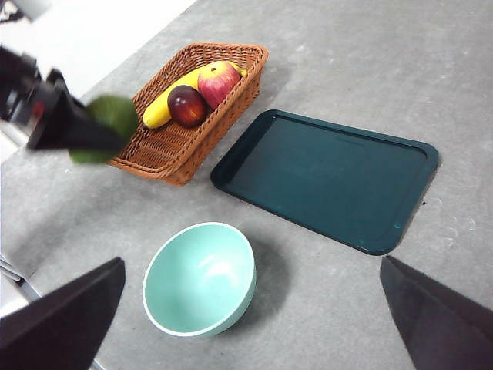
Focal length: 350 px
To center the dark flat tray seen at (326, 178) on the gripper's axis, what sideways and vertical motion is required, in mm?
94 mm to the right and 81 mm down
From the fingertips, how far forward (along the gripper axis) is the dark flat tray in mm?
309 mm
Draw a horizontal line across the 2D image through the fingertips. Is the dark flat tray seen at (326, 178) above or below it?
above
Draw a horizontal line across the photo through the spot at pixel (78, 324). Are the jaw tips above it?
yes
